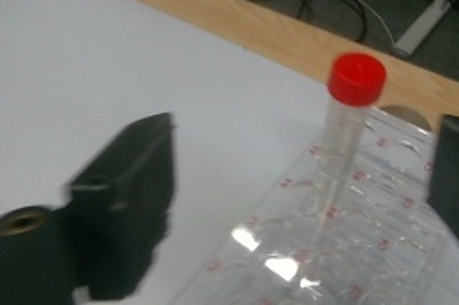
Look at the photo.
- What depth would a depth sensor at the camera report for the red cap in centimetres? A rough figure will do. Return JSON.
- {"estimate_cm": 14}
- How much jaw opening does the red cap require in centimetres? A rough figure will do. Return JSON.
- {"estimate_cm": 2}
